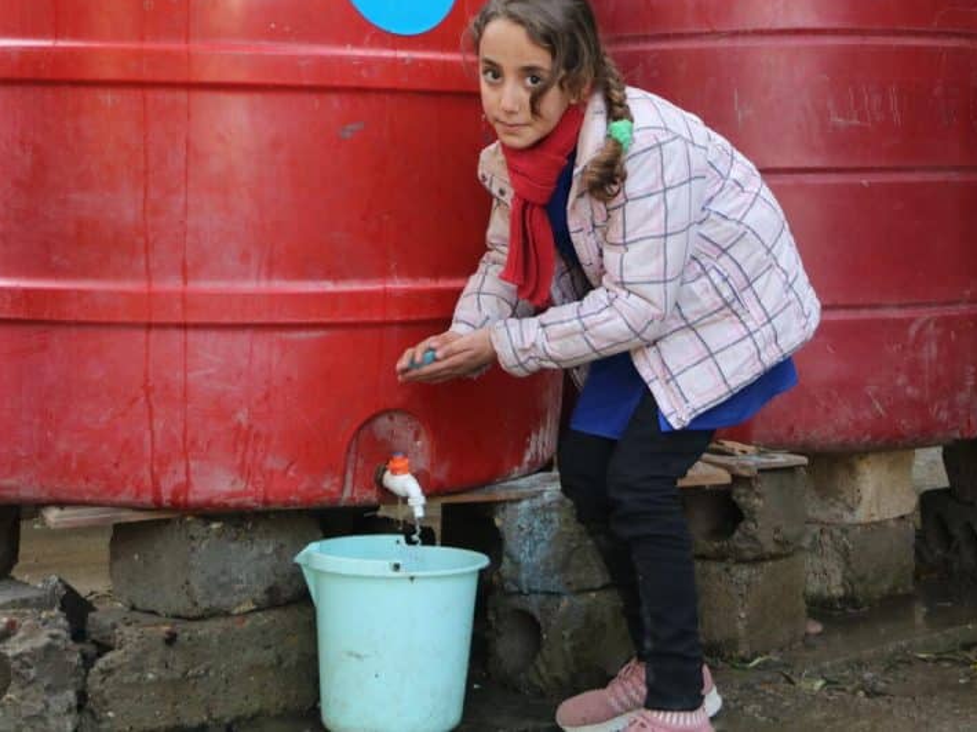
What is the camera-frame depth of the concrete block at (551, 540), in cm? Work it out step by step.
Opposite edges: (492, 579), (610, 579)
Physical size across the view: about 20.9 cm
Apparent size = 610 - 492 = 118 px
Focal length: about 1700 px
Distance from the camera = focal length * physical size / apparent size = 1700 * 20.9 / 118 = 301.1 cm
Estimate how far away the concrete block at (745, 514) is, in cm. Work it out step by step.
Opposite edges: (686, 514), (806, 514)
Physical size across the view: about 23.1 cm
Apparent size = 806 - 686 = 120 px
Distance from the camera = focal length * physical size / apparent size = 1700 * 23.1 / 120 = 327.2 cm
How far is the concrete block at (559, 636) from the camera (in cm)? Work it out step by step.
Opposite edges: (485, 647), (632, 646)
Physical size across the view: about 26.3 cm
Apparent size = sqrt((632 - 485)^2 + (647 - 646)^2) = 147 px
Distance from the camera = focal length * physical size / apparent size = 1700 * 26.3 / 147 = 304.1 cm
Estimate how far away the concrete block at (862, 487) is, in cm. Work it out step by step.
Opposite edges: (806, 494), (918, 489)
Physical size across the view: about 24.1 cm
Apparent size = sqrt((918 - 806)^2 + (494 - 489)^2) = 112 px
Distance from the camera = focal length * physical size / apparent size = 1700 * 24.1 / 112 = 365.8 cm
